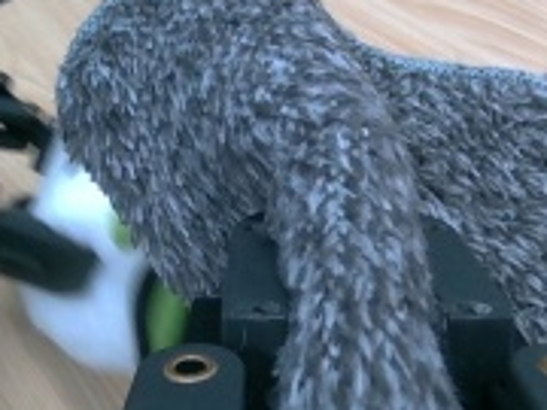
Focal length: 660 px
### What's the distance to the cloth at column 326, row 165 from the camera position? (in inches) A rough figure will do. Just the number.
4

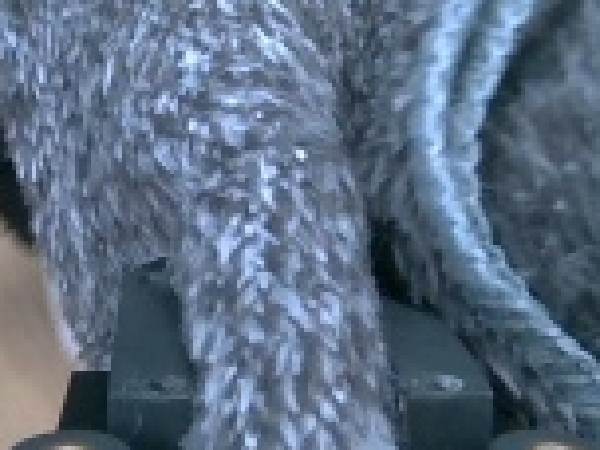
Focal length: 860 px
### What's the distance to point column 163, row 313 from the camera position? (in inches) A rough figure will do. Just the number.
4

